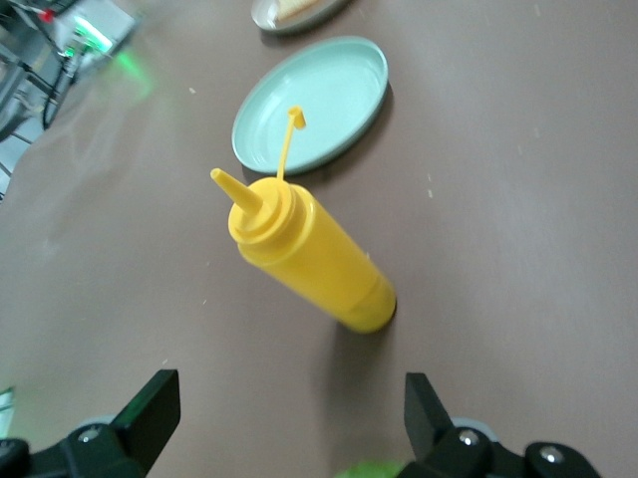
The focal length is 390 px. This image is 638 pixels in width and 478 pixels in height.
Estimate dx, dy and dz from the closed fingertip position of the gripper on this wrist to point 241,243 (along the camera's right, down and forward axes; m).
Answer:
(-0.027, -0.058, 0.018)

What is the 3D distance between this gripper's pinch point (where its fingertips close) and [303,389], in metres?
0.139

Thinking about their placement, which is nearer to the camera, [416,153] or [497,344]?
[497,344]

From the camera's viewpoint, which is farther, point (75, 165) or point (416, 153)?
point (75, 165)

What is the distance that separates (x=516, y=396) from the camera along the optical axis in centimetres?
22.7

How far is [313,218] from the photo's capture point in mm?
185

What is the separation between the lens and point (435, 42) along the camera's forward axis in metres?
0.420

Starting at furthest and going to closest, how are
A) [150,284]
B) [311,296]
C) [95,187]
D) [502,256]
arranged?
[95,187] > [150,284] > [502,256] > [311,296]

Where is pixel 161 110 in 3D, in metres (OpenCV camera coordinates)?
(-0.277, -0.227, 0.664)

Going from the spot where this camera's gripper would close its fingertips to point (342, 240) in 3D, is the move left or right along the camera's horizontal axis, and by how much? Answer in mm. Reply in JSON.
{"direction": "right", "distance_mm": 22}

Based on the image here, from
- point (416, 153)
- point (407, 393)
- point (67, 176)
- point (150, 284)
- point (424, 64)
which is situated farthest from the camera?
point (67, 176)

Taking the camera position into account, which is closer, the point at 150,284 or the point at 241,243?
the point at 241,243

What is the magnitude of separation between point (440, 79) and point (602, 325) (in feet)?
0.896

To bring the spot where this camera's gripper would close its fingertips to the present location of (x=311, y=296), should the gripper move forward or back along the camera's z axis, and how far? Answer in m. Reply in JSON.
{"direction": "forward", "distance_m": 0.063}

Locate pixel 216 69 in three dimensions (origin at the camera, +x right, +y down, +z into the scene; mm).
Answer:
(-177, -290, 647)

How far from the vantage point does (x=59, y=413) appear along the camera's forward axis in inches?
15.94

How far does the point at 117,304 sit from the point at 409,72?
42.5 cm

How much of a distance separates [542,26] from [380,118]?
17.1cm

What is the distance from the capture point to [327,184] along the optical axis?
1.271 ft

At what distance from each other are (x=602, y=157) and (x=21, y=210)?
0.906 meters

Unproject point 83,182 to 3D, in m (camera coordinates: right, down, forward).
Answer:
(-0.416, -0.101, 0.667)

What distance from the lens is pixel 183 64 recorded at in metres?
0.722

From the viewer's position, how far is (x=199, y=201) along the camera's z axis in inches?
18.78

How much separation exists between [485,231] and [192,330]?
0.280m

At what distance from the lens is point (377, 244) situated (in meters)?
0.326

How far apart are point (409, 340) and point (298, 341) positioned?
0.092 meters

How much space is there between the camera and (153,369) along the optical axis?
374mm
